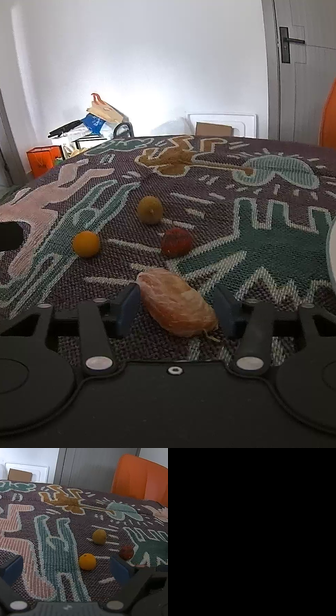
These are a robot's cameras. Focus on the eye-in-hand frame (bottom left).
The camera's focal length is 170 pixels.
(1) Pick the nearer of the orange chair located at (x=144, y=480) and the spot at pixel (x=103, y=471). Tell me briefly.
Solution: The nearer one is the orange chair located at (x=144, y=480).
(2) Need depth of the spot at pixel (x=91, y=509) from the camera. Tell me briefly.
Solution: Approximately 0.406 m.
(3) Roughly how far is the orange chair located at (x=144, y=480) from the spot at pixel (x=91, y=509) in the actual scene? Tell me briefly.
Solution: Around 0.593 m, point to point.
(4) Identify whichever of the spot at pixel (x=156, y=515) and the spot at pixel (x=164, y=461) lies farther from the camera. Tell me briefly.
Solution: That would be the spot at pixel (x=164, y=461).
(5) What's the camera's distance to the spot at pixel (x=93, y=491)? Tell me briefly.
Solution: Depth: 0.534 m.
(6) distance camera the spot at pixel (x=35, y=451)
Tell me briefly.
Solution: I'd estimate 1.451 m.
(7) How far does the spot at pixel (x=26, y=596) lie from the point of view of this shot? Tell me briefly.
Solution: Close to 0.169 m.
